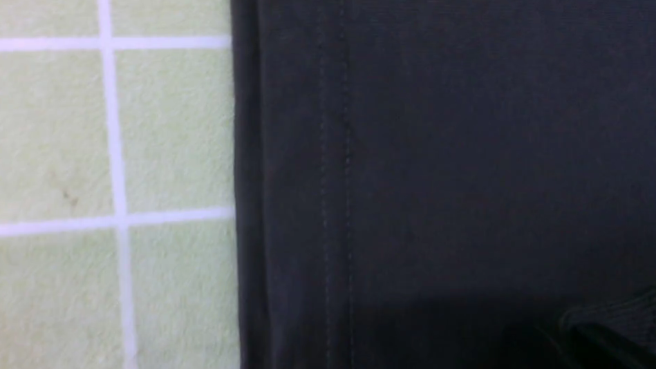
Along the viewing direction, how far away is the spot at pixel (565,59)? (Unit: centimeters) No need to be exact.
17 cm.
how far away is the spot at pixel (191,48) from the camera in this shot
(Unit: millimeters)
142 mm.
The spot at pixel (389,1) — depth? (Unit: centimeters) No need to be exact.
15 cm.
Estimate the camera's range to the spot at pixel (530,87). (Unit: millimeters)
163 mm.
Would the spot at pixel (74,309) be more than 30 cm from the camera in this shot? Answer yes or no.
No.
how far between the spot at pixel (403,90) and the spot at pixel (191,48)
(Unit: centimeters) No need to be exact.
5 cm.
